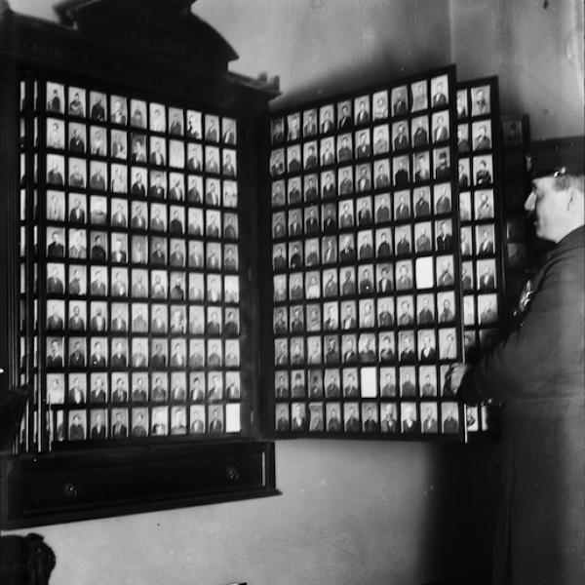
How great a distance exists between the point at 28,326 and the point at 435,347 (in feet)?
3.34

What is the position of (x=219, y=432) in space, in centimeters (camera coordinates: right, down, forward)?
(-20, 38, 220)

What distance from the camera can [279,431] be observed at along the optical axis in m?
2.33

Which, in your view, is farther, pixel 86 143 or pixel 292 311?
pixel 292 311

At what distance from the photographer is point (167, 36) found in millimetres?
2105

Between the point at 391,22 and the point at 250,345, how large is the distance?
3.15 feet

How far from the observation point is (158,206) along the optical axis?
2.10m

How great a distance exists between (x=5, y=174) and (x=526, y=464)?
1.39 meters

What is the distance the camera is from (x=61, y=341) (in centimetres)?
188

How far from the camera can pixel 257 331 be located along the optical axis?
2.31 m

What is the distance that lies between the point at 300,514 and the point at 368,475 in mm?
266

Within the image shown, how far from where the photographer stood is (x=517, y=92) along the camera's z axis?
7.17ft

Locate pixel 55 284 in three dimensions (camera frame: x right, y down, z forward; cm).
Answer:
(-54, -2, 188)

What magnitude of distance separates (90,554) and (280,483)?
640 millimetres

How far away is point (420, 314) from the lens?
216 cm

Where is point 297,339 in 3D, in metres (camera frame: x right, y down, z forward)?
(0.02, 0.13, 2.30)

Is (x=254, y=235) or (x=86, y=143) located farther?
(x=254, y=235)

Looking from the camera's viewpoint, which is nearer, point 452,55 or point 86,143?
point 86,143

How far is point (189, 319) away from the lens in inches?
83.5

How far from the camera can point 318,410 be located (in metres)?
2.29

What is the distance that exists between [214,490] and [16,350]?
0.70 m
